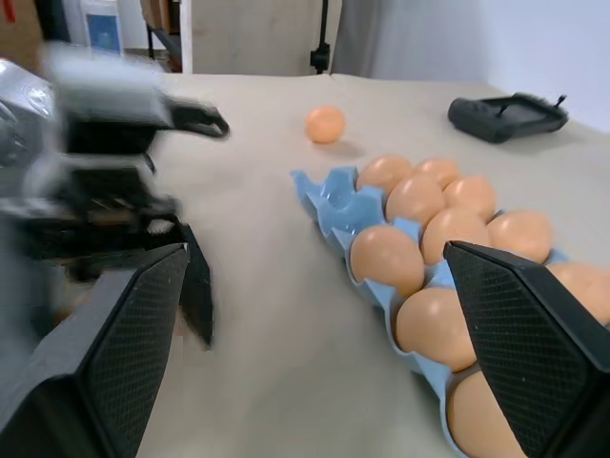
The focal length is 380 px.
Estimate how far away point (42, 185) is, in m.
0.185
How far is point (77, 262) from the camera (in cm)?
19.6
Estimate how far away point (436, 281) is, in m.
0.220
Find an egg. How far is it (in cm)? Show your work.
Pixel: (384, 255)
Edges: (352, 245), (423, 270)
Apparent size = √((423 − 352)² + (270 − 245)²) = 75 px
Actual size ≈ 4.4 cm
Depth = focal length × actual size ÷ apparent size = 380 × 4.4 ÷ 75 = 22.3 cm
